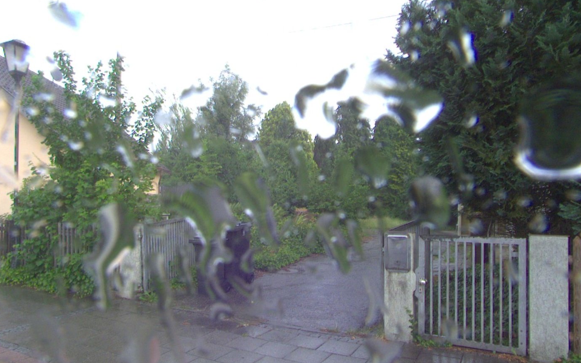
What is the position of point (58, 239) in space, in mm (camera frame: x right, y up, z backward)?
(-3887, -932, -6625)

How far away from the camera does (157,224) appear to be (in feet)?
20.9

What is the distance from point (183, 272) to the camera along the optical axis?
7.08m

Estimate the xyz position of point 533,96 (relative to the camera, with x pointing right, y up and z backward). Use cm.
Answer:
(211, 71, -377)

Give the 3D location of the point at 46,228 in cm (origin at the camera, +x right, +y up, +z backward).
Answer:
(-419, -78, -679)

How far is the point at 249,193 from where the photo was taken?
14498 millimetres

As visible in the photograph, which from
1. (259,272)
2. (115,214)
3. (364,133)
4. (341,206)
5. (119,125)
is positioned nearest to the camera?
(115,214)

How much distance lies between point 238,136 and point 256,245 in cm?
3561

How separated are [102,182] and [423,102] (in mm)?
5986

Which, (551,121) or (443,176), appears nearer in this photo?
(551,121)

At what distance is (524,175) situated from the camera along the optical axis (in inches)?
160

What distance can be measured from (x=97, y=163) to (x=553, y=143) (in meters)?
6.58

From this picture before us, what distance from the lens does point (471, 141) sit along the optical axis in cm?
419

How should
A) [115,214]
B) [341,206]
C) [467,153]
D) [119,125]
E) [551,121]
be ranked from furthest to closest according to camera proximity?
[341,206]
[119,125]
[115,214]
[467,153]
[551,121]

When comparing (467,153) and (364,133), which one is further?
(364,133)

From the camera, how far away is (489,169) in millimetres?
4292

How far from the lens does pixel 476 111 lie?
13.3 feet

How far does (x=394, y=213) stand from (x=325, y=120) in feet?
38.6

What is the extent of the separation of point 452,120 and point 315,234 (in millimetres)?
7045

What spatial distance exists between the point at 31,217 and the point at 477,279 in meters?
7.26

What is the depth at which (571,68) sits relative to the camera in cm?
355

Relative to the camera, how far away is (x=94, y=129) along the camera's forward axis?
7250 millimetres
